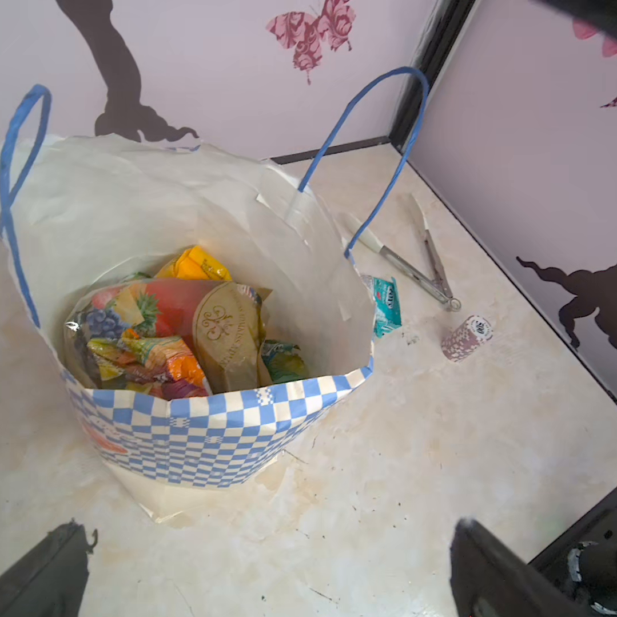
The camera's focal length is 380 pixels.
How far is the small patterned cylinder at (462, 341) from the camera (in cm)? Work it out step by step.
True size: about 7.6 cm
Edge pixels: (446, 355), (487, 321)
Size in the image = sqrt((487 - 446)^2 + (355 - 321)^2) = 53 px
Depth = focal length * true size / size in the image = 380 * 7.6 / 53 = 54.5 cm
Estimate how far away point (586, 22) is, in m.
0.139
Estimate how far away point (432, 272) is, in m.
0.688
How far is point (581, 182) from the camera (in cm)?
64.3
